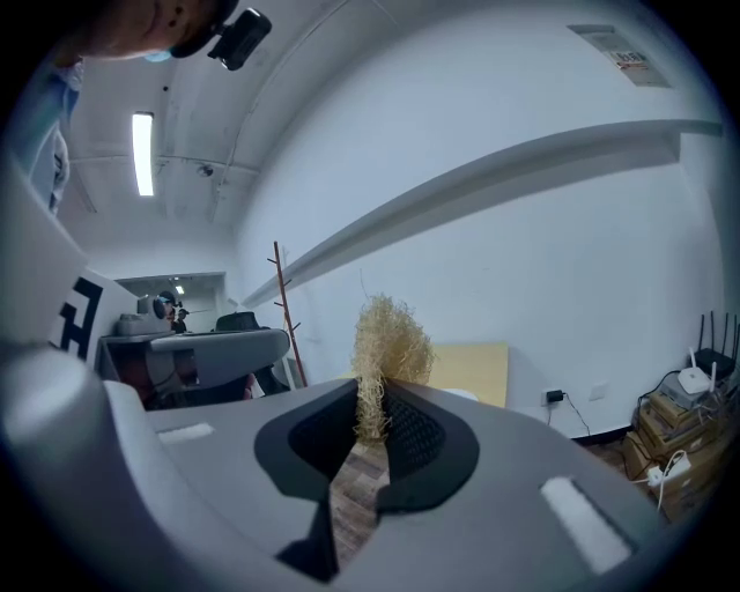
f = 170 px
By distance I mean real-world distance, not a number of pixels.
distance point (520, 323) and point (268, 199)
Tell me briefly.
They're about 2.30 m apart.

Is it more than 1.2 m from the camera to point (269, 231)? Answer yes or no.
yes

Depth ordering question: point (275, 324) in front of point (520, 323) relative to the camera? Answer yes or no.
no

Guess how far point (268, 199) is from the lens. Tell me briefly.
The depth is 1.59 m.

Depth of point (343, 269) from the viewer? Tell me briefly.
Looks like 1.19 m.

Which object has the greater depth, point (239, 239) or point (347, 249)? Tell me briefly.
Point (239, 239) sits farther back.

